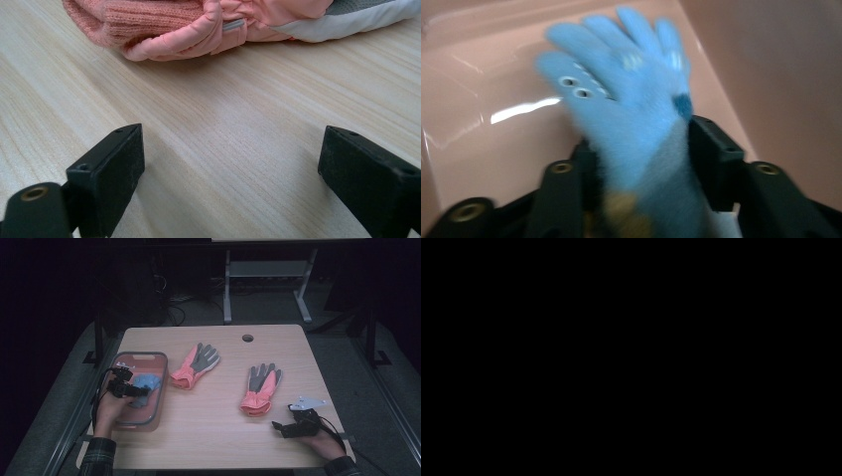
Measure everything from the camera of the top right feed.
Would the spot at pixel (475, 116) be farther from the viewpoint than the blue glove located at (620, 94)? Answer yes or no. yes
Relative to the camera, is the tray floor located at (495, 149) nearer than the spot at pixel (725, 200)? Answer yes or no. no
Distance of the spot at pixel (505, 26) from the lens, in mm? about 139 mm
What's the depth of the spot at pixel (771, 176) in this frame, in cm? about 6.6 cm
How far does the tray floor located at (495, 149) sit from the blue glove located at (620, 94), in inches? about 3.2 in
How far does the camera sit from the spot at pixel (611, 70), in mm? about 106 mm
